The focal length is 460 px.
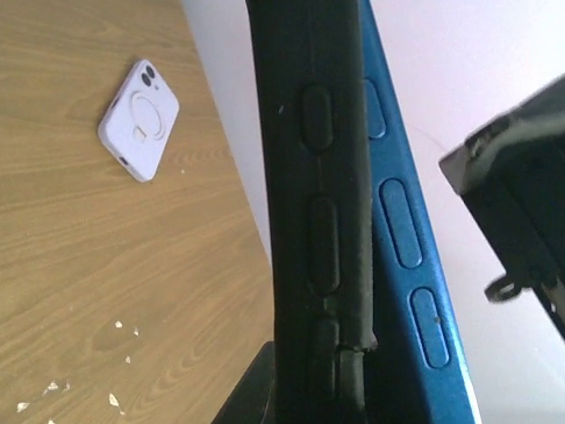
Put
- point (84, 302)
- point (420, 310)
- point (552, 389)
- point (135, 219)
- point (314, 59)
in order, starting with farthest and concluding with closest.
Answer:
1. point (552, 389)
2. point (135, 219)
3. point (84, 302)
4. point (420, 310)
5. point (314, 59)

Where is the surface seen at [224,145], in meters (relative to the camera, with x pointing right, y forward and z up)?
(-0.088, 0.711, 0.104)

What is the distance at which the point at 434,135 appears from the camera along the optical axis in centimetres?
68.8

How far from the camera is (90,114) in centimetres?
45.0

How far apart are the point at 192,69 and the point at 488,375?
67.9 cm

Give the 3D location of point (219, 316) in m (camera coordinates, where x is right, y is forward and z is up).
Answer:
(-0.076, 0.564, -0.126)

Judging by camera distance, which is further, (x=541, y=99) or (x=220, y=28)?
(x=220, y=28)

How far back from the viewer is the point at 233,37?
2.468 ft

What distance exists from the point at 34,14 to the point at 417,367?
469mm

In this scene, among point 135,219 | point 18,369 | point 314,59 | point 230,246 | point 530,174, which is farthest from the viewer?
point 230,246

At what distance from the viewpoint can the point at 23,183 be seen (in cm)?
36.1

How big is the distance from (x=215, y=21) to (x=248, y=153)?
0.22 meters

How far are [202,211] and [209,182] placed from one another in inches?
2.18

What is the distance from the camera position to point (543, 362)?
708 millimetres

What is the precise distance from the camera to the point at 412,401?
0.07 m

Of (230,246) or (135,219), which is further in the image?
(230,246)

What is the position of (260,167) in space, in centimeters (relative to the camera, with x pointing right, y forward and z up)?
(-3.5, 77.7, 7.6)

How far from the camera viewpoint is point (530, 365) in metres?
0.71

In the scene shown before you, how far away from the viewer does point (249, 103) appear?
2.506 ft

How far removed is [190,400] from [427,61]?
1.831 feet

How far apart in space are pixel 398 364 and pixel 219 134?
0.66 meters

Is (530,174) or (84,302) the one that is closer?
(530,174)

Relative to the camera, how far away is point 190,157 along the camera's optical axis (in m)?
0.60
